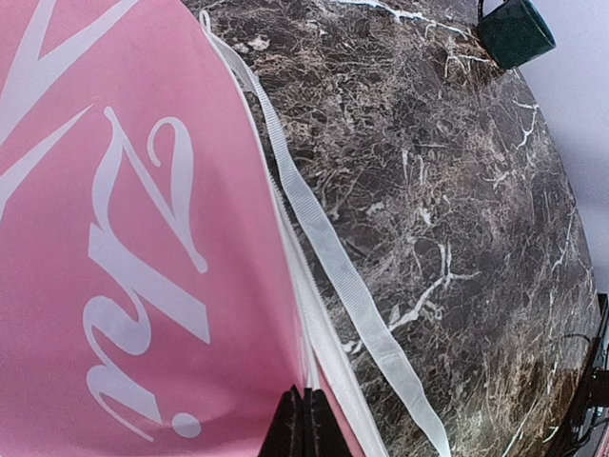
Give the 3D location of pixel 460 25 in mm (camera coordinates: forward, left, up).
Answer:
(328, -211, 264)

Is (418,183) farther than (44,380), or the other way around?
(418,183)

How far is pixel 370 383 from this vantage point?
17.8 centimetres

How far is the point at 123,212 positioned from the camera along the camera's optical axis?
0.139 meters

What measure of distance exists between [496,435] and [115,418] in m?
0.312

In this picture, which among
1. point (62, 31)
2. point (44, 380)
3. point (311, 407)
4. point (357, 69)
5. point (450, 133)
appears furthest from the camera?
point (450, 133)

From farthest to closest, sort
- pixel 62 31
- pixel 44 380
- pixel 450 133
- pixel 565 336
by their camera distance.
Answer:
pixel 565 336
pixel 450 133
pixel 62 31
pixel 44 380

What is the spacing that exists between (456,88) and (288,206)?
233 mm

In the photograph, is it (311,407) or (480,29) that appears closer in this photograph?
(311,407)

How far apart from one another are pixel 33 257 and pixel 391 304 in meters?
0.201

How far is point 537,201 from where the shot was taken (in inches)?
12.53

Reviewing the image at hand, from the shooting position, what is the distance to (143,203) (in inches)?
5.60

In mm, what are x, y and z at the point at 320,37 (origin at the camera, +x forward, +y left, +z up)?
(213, -18, 142)

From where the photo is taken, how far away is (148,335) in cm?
13.5

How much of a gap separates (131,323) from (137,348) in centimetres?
1.2

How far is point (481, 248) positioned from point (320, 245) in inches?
6.21

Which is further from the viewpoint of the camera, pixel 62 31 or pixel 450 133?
pixel 450 133

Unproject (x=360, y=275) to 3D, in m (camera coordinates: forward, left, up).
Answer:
(0.188, -0.037, -0.027)

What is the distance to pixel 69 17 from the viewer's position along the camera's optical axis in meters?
0.137

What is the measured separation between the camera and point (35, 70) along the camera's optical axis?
128mm

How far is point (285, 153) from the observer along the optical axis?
0.598 feet

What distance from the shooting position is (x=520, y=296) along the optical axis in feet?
0.877

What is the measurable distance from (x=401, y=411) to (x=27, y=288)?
0.745 feet
